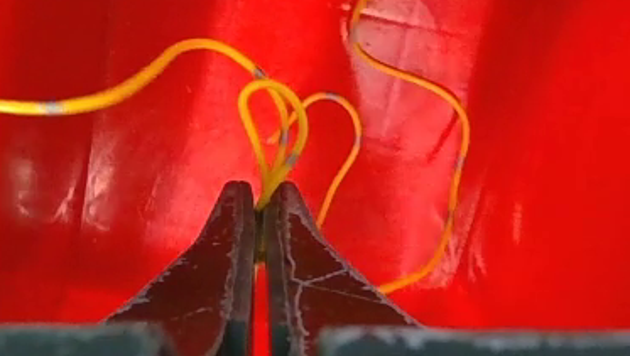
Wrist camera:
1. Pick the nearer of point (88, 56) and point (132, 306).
Point (132, 306).
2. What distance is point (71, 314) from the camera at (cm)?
18.2 centimeters.
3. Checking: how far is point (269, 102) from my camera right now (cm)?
17.5 centimeters.
